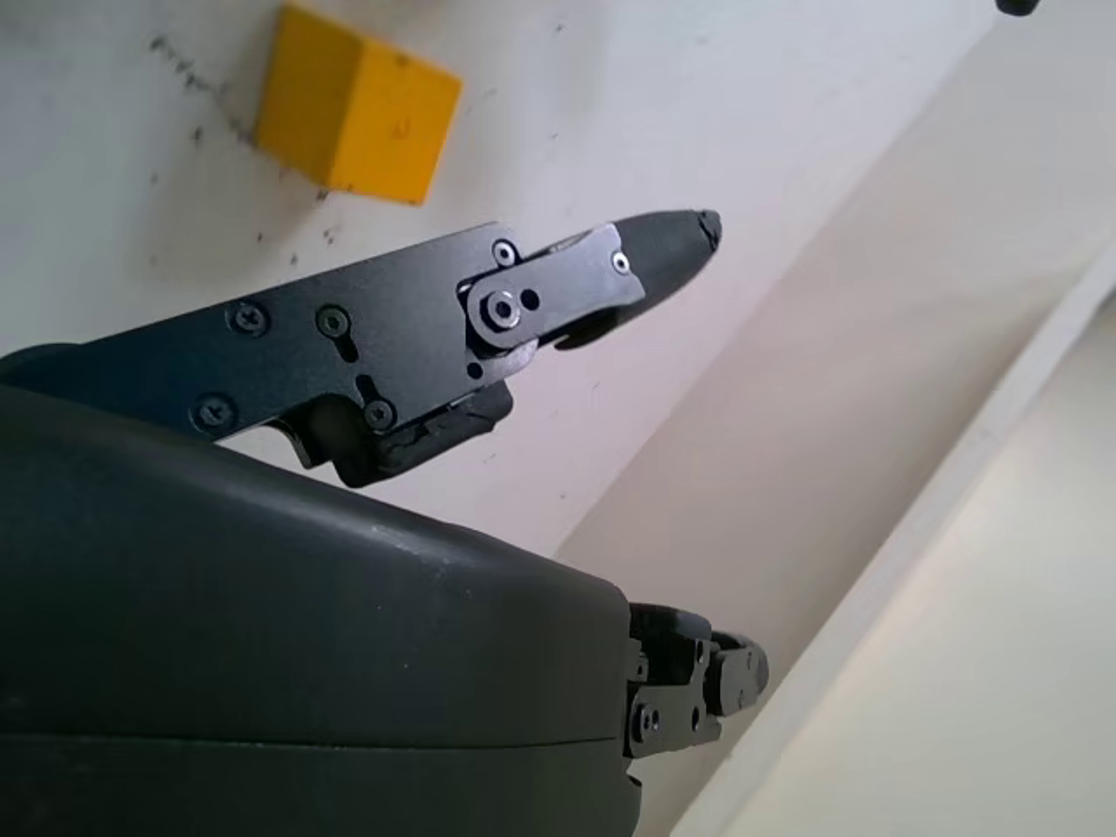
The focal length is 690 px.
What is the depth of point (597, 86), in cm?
36.8
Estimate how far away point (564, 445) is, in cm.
60.8
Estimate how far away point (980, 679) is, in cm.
77.6
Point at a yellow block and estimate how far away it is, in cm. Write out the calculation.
Position in the image: (358, 105)
Edges: (264, 81), (444, 141)
Apparent size = sqrt((444 - 264)**2 + (141 - 81)**2) = 190 px
True size ~ 6.4 cm
Distance from the camera = focal length * true size / apparent size = 690 * 6.4 / 190 = 23.2 cm
